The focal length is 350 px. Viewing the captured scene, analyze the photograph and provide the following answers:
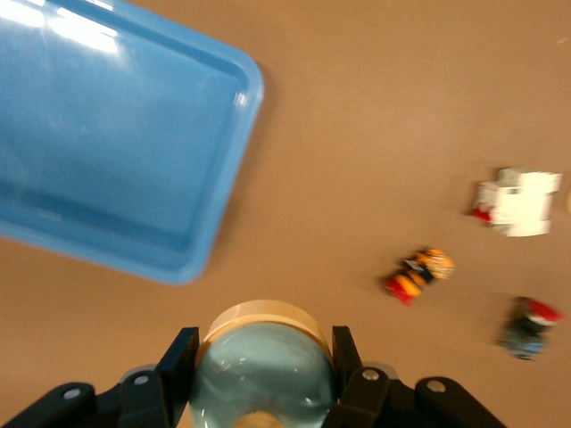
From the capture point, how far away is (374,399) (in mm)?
98

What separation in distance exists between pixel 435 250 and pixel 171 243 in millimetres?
324

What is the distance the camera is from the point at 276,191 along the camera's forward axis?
40.6 centimetres

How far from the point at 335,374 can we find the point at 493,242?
1.312 feet

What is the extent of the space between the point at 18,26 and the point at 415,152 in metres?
0.43

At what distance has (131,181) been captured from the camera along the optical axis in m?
0.39

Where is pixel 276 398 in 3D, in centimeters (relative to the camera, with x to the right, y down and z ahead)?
(-0.4, 6.3, 11.8)

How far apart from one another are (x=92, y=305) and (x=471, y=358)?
1.736ft

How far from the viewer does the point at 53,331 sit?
43.8cm

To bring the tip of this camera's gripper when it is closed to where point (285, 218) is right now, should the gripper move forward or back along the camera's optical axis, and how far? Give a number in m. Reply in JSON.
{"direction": "forward", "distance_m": 0.253}

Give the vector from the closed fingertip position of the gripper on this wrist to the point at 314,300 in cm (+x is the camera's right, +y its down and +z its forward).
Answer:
(4.6, 5.3, 29.0)

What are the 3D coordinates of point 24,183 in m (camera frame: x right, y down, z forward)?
(-0.292, -0.036, 0.379)

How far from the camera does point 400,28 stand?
364 millimetres

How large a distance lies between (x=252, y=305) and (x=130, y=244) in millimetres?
306

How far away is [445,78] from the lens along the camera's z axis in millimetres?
382

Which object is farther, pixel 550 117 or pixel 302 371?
pixel 550 117

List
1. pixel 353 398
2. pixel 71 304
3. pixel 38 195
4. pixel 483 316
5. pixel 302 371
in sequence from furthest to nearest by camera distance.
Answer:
pixel 483 316 → pixel 71 304 → pixel 38 195 → pixel 302 371 → pixel 353 398

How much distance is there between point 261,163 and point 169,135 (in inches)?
4.16

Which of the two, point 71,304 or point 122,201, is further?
point 71,304

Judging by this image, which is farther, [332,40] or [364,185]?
[364,185]

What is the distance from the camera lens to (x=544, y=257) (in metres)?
0.46

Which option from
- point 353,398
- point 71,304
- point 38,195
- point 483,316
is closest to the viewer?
point 353,398

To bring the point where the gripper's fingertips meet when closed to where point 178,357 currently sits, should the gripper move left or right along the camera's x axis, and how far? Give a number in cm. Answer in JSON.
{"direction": "left", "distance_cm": 3.0}

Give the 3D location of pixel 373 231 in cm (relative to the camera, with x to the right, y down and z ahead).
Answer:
(10.7, 2.0, 43.0)

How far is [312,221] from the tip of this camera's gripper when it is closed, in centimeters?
26.5

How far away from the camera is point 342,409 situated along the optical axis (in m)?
0.09

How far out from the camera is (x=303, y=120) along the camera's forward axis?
0.39 m
